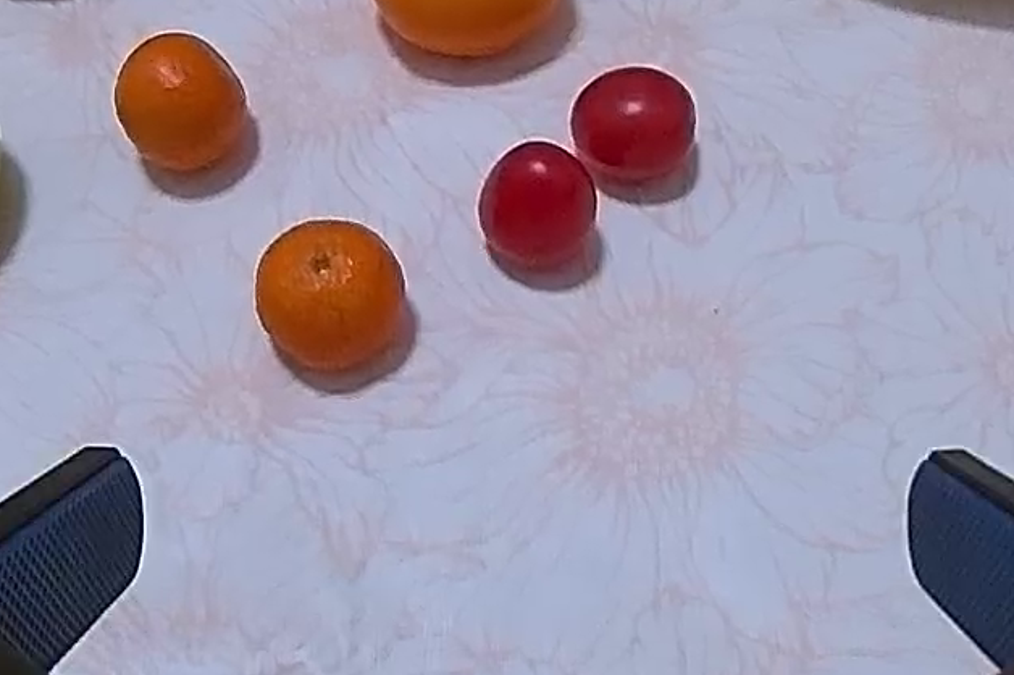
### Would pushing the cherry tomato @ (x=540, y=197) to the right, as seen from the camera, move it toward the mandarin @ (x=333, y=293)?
no

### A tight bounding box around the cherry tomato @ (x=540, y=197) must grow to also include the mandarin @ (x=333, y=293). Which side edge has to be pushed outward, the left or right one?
left

